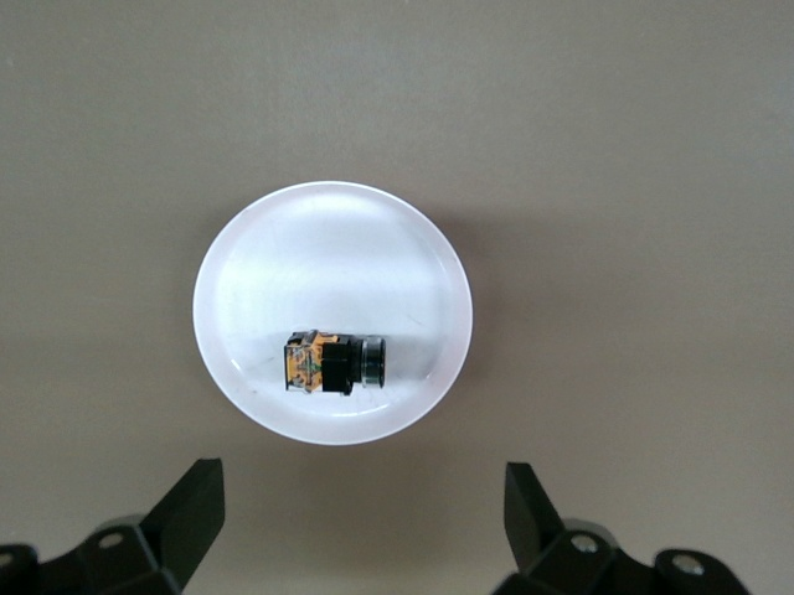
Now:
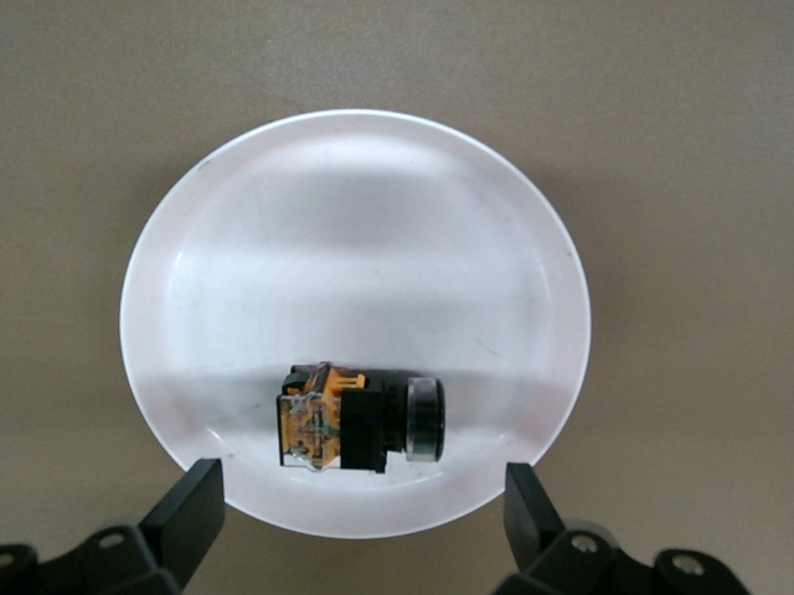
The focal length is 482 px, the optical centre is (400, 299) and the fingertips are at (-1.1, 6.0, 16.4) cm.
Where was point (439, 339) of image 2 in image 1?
[384, 314]
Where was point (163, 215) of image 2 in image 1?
[220, 241]
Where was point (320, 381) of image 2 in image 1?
[310, 338]
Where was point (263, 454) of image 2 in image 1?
[275, 391]
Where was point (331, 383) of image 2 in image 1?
[317, 340]
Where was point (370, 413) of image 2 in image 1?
[340, 357]
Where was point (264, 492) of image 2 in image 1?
[276, 414]
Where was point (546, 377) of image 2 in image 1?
[451, 338]
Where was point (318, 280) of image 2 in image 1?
[309, 278]
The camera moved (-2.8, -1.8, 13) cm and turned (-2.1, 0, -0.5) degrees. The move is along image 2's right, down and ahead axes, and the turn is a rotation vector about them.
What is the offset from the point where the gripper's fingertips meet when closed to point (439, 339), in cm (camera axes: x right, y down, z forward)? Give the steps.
Same point in image 1: (384, 314)
Lens distortion: small
Corrected for the turn = (384, 314) rotated by (2.1, 0, 0.5) degrees = (384, 296)
Disparity in x = 384 - 439 = -55 px
Pixels from centre = 384 - 400 = -16 px
Depth = (focal length · move right - pixels from centre · move ahead) / disparity = (482 · (-2.8) - (-16) · 13) / (-55) = (-1349.6 - (-208)) / (-55) = -1141.6 / (-55) = 20.8 cm
Right of the camera = (x - centre x) · depth / focal length = (439 - 400) · 20.8 / 482 = 1.7 cm
Down from the camera = (y - centre y) · depth / focal length = (339 - 299) · 20.8 / 482 = 1.7 cm
Offset = (right, down, depth) - fingertips = (1.7, 1.7, 20.8) - (-1.1, 6.0, 16.4) = (2.8, -4.3, 4.4) cm
Is that point where the fingertips would close? no
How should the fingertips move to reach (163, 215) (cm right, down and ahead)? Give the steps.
Same point in image 1: (220, 241)
Lens distortion: small
Corrected for the turn = (220, 241) rotated by (2.1, 0, 0.5) degrees = (220, 221)
Disparity in x = 220 - 163 = 57 px
Pixels from centre = 220 - 400 = -180 px
Depth = (focal length · move right - pixels from centre · move ahead) / disparity = (482 · (-2.8) - (-180) · 13) / 57 = (-1349.6 - (-2340)) / 57 = 990.4 / 57 = 17.4 cm
Right of the camera = (x - centre x) · depth / focal length = (163 - 400) · 17.4 / 482 = -8.6 cm
Down from the camera = (y - centre y) · depth / focal length = (215 - 299) · 17.4 / 482 = -3.0 cm
Offset = (right, down, depth) - fingertips = (-8.6, -3.0, 17.4) - (-1.1, 6.0, 16.4) = (-7.5, -9.0, 1.0) cm
Is that point where the fingertips would close? no
